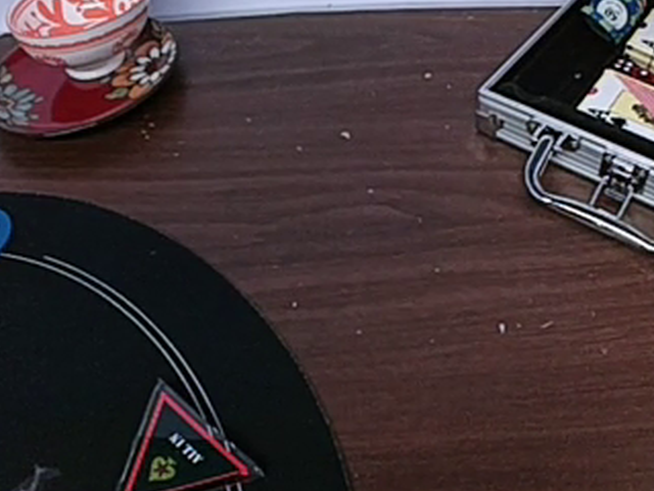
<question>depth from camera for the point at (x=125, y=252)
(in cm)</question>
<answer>Approximately 38.8 cm.</answer>
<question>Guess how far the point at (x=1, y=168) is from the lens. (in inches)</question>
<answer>Approximately 17.7 in.</answer>
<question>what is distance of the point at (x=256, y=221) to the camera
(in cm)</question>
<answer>Approximately 40.2 cm.</answer>
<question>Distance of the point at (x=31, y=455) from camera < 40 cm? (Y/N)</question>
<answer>Y.</answer>
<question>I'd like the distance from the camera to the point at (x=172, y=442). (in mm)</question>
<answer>Approximately 305 mm.</answer>
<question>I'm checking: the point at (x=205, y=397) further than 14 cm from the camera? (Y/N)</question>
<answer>Y.</answer>
